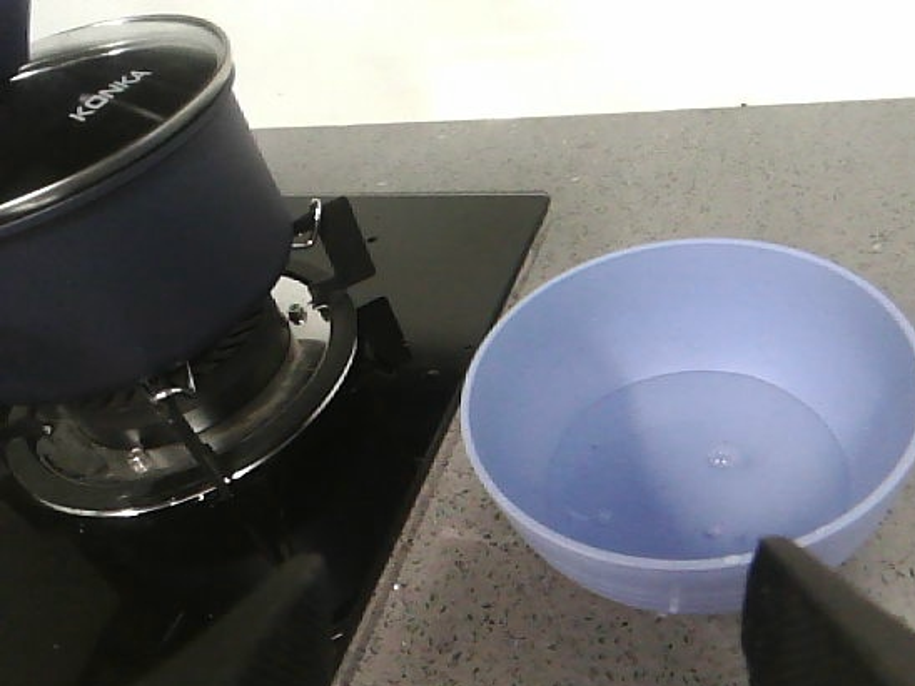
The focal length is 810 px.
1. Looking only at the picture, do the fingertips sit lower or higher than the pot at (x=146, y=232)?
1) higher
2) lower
2
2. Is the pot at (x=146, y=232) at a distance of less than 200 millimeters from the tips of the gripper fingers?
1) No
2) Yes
1
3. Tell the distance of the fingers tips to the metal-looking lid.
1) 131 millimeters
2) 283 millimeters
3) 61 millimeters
2
